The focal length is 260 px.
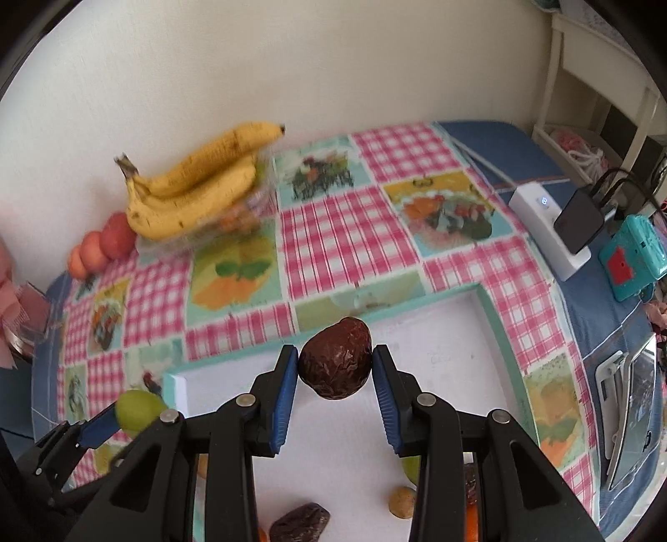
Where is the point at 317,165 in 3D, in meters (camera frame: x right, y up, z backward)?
(-0.020, 0.166, -0.323)

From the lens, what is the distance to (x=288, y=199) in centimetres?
30.5

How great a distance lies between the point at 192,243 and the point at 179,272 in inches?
2.08

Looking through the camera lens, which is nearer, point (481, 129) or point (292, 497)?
point (292, 497)

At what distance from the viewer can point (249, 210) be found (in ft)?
0.795

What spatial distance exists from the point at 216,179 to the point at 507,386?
345mm

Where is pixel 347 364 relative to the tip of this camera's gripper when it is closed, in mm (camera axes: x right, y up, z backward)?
(5, 2, 18)

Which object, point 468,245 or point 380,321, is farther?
point 468,245

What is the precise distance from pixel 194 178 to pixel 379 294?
24.0 centimetres

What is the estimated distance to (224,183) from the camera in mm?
240

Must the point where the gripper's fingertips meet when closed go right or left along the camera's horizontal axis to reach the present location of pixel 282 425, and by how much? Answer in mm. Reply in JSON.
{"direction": "left", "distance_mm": 18}

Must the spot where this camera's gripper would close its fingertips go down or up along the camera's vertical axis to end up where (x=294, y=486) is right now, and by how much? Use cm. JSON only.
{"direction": "down", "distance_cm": 12.9}

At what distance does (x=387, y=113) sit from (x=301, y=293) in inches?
12.18

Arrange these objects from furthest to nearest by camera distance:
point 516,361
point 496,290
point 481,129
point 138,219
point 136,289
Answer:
point 481,129 → point 136,289 → point 138,219 → point 496,290 → point 516,361

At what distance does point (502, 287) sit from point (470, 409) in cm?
11.4

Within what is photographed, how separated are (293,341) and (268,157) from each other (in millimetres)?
203

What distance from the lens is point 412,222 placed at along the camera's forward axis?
24.8cm

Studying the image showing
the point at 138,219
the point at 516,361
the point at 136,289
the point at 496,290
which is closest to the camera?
the point at 516,361

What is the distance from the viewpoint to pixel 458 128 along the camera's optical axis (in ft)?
1.068

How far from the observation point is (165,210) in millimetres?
241

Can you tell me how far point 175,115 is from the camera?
0.831ft

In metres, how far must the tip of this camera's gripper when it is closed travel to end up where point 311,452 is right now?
0.108

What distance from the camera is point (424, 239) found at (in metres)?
0.233

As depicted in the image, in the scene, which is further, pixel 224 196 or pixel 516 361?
pixel 224 196

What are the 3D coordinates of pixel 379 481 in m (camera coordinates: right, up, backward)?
(0.036, -0.152, -0.156)

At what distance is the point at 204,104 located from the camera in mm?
256

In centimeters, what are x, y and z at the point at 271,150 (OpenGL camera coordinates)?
(-9.4, 21.1, -34.9)
